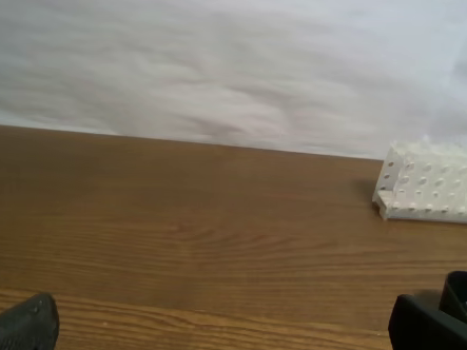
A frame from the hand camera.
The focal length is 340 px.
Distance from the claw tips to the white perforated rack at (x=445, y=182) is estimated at 44.7 cm.
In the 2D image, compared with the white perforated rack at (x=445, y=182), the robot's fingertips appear lower.
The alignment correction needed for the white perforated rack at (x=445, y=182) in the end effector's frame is 26.6 cm right and 11.3 cm down.
